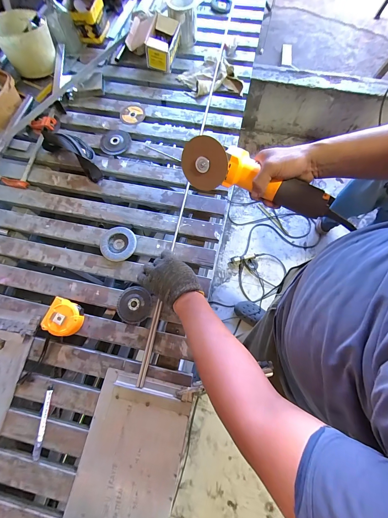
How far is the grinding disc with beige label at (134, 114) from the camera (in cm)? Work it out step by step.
Edge pixels: (119, 114), (145, 114)
Actual size across the view ≈ 8.2 cm
Size in the image = 145 - 119 = 26 px
Focal length ≈ 240 px
Depth = focal length × actual size / size in the image = 240 × 8.2 / 26 = 75.7 cm
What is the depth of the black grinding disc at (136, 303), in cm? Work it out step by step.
Edge pixels: (134, 285), (134, 325)
Actual size across the view ≈ 9.6 cm
Size in the image = 325 - 285 = 40 px
Depth = focal length × actual size / size in the image = 240 × 9.6 / 40 = 57.6 cm
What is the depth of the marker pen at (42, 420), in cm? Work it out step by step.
Edge pixels: (51, 387), (34, 460)
Actual size across the view ≈ 16.0 cm
Size in the image = √((51 - 34)² + (460 - 387)²) = 75 px
Depth = focal length × actual size / size in the image = 240 × 16.0 / 75 = 51.2 cm
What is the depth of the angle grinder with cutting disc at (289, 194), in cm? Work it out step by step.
Edge pixels: (186, 143), (355, 230)
Actual size across the view ≈ 35.6 cm
Size in the image = √((355 - 186)² + (230 - 143)²) = 190 px
Depth = focal length × actual size / size in the image = 240 × 35.6 / 190 = 45.0 cm
